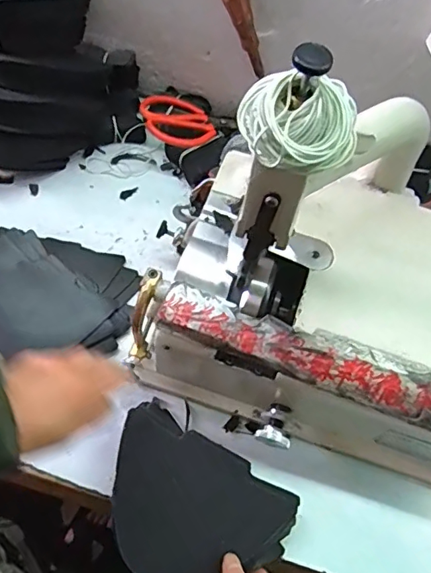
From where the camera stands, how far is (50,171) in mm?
692

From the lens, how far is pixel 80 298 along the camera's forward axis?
1.947 feet

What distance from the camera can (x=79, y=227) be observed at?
0.663 metres

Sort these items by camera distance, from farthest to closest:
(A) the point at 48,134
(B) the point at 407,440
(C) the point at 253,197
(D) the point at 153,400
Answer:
(A) the point at 48,134, (D) the point at 153,400, (B) the point at 407,440, (C) the point at 253,197

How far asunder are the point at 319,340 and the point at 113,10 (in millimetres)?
504

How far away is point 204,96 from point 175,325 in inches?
16.64

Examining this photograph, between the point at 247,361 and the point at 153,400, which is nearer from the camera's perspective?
the point at 247,361

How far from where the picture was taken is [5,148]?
63.8 centimetres

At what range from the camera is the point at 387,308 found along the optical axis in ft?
1.568

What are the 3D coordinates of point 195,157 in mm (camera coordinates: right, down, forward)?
(-27, -174, 689)

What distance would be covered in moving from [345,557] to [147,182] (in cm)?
50.6

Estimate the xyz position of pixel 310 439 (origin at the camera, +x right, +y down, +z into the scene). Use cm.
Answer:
(10.3, 16.6, 55.7)

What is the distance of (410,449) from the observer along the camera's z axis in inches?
19.98

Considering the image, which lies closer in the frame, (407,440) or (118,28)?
(407,440)

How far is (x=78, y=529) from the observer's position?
1.162 meters

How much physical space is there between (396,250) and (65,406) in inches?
13.36

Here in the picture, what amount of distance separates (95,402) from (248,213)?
0.200 m

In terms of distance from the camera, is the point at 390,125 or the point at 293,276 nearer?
the point at 390,125

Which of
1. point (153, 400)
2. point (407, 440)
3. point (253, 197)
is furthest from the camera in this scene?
point (153, 400)

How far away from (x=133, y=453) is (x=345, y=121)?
37.5 cm

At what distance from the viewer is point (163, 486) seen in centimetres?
51.2

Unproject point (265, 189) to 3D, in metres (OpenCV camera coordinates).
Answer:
(0.036, -0.071, 0.372)

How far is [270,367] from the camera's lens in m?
0.463
